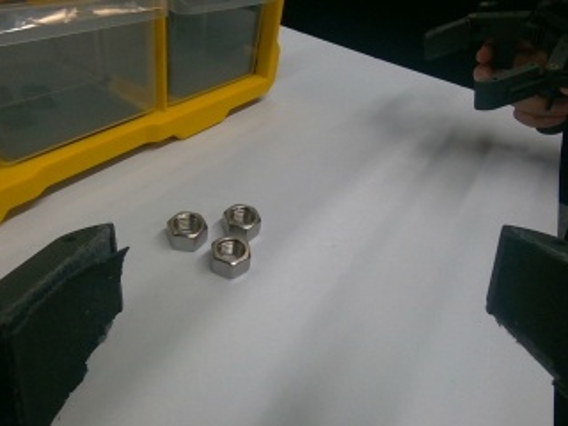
[INFO] the spot at x=22, y=247 depth value: 7.8 inches.
[INFO] 3D distance between the spot at x=27, y=251 and the nuts @ x=231, y=263: 4.2 inches.
[INFO] distance the spot at x=22, y=247 to the spot at x=277, y=244: 5.5 inches.
[INFO] the spot at x=277, y=244 or the nuts @ x=231, y=263 farther away: The spot at x=277, y=244.
[INFO] closest between the spot at x=400, y=220 and the spot at x=217, y=355: The spot at x=217, y=355.
[INFO] estimated depth of the spot at x=27, y=251: 7.8 inches.
[INFO] the spot at x=540, y=323 range from camera: 3.1 inches.
